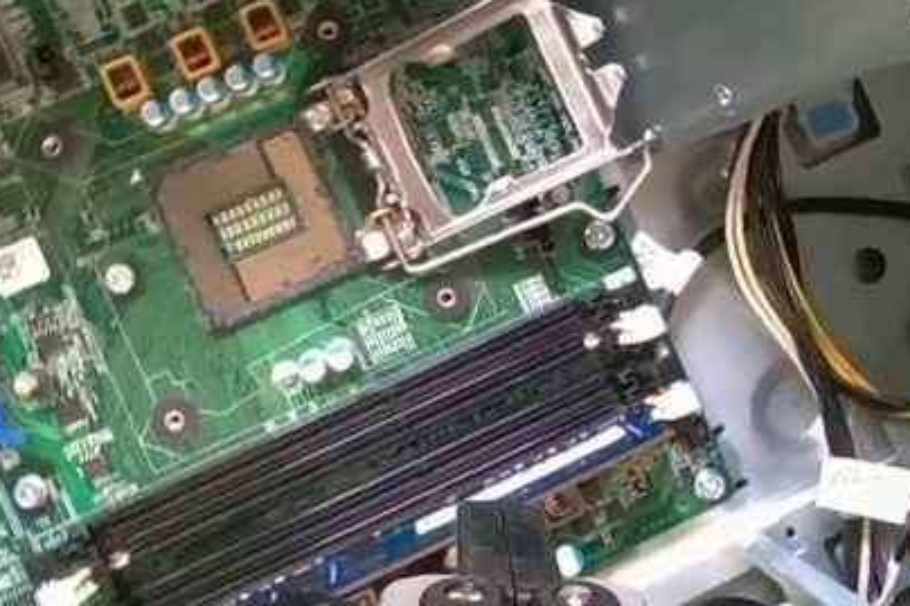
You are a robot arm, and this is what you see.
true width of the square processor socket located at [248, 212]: 1.5 inches
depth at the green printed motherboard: 8.7 inches
